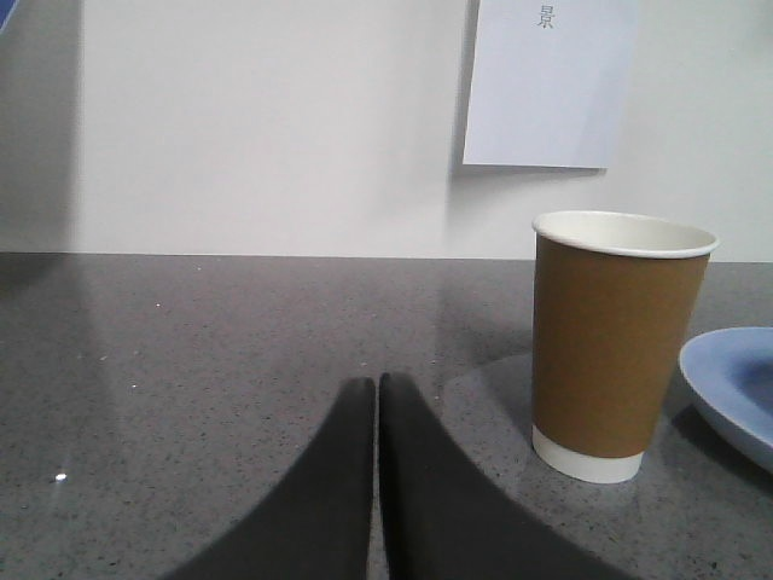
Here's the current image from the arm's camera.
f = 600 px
[request] If this photo were mirrored side-to-side, on which side of centre would the pale blue plate seen at column 726, row 363 be: left or right?
[reply] Left
[request] Would a gripper starting at the right edge of the image have less or more risk of hitting the brown paper cup than one at the left edge?
[reply] More
